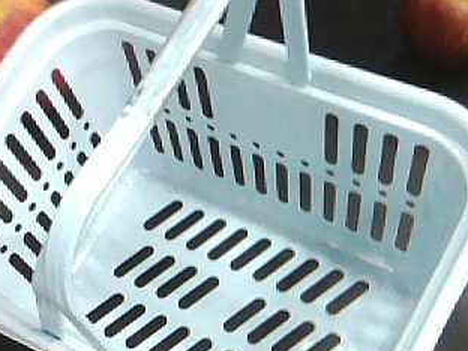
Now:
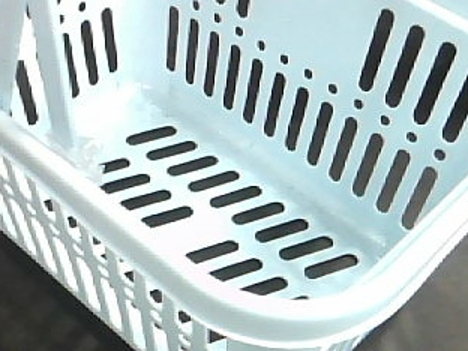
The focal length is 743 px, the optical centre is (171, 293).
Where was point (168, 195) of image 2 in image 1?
[194, 270]
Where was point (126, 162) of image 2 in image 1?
[150, 249]
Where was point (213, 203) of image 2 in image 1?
[233, 266]
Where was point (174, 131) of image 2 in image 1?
[181, 204]
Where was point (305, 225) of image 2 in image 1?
[316, 264]
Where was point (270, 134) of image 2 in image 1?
[263, 192]
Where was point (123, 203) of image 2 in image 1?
[159, 292]
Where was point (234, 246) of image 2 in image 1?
[262, 303]
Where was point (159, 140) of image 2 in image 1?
[171, 217]
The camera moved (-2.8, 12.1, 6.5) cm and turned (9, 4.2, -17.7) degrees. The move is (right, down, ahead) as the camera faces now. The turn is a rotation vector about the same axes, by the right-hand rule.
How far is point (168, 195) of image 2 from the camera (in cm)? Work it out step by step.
Same point in image 1: (194, 270)
Lens distortion: small
Corrected for the turn = (194, 270) rotated by (-9, -4.2, 17.7) degrees = (128, 385)
Shift in y = 385 - 195 = 190 px
Pixels from centre = 385 - 293 = 92 px
Depth = (focal length * move down - pixels from centre * move ahead) / shift = (743 * 12.1 - 92 * 6.5) / 190 = (8990.3 - 598) / 190 = 8392.3 / 190 = 44.2 cm
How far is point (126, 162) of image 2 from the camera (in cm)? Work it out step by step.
Same point in image 1: (150, 249)
Lens distortion: small
Corrected for the turn = (150, 249) rotated by (-9, -4.2, 17.7) degrees = (92, 351)
Shift in y = 351 - 162 = 189 px
Pixels from centre = 351 - 293 = 58 px
Depth = (focal length * move down - pixels from centre * move ahead) / shift = (743 * 12.1 - 58 * 6.5) / 189 = (8990.3 - 377) / 189 = 8613.3 / 189 = 45.6 cm
